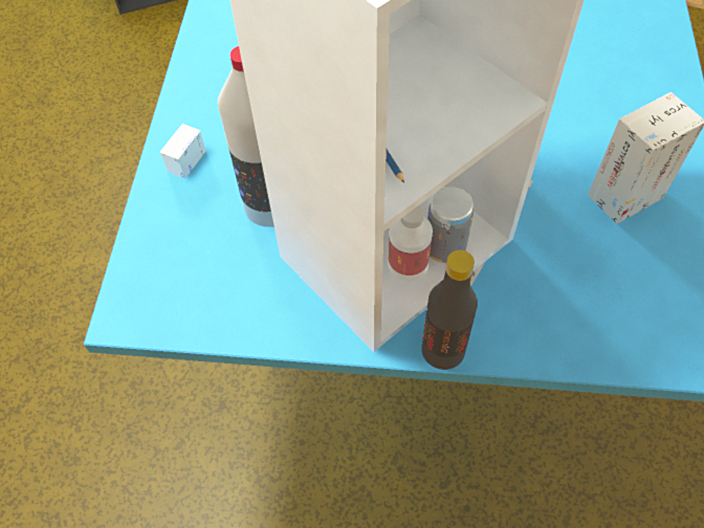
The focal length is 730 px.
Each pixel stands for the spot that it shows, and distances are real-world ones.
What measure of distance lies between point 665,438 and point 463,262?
1205 millimetres

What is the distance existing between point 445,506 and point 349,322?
0.85 meters

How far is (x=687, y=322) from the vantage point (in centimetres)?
103.3

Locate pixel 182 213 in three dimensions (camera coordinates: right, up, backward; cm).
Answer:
(-26.9, 8.1, -115.1)

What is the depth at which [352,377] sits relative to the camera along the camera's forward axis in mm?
1863

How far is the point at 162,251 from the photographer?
1113mm

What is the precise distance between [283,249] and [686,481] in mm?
1200

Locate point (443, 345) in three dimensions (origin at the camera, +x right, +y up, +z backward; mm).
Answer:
(117, -104, -938)

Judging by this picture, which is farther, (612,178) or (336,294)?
(612,178)

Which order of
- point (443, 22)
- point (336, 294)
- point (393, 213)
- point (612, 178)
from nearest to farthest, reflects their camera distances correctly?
point (393, 213) < point (443, 22) < point (336, 294) < point (612, 178)

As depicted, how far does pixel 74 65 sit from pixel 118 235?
1.62m

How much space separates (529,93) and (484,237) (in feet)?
0.93

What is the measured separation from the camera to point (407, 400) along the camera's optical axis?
1.83 m

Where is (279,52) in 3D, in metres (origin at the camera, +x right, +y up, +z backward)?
(-0.069, 0.200, -0.690)

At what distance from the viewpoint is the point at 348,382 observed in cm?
185.6

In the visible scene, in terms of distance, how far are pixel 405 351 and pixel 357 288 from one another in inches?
6.06

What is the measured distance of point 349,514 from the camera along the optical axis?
5.527ft

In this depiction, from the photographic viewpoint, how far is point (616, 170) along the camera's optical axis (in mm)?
1062

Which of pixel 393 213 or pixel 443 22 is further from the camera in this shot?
pixel 443 22

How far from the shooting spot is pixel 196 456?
1762 millimetres

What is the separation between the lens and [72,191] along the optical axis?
2.20 metres

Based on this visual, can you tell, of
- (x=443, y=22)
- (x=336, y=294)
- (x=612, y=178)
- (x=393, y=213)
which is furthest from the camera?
(x=612, y=178)
